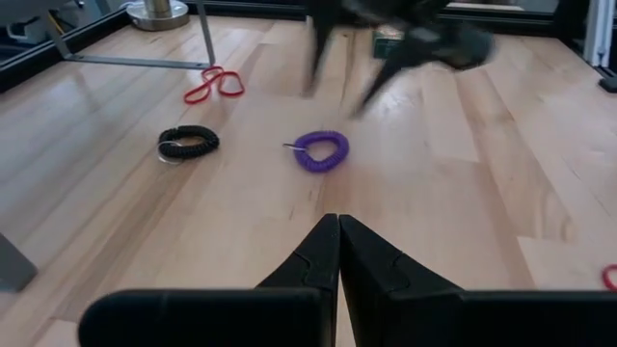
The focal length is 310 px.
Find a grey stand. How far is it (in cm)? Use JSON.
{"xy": [17, 270], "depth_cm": 17.9}
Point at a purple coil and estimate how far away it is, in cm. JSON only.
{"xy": [324, 165], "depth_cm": 26.8}
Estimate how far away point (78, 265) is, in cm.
19.8
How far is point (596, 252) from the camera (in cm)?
20.9
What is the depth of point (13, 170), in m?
0.26
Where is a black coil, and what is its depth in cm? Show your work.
Position in the image: (178, 152)
Edge pixels: (158, 142), (219, 142)
Size in the image = 219 - 158 = 61 px
Actual size ≈ 5.4 cm
Distance from the camera = focal length * actual size / size in the image = 310 * 5.4 / 61 = 27.4 cm
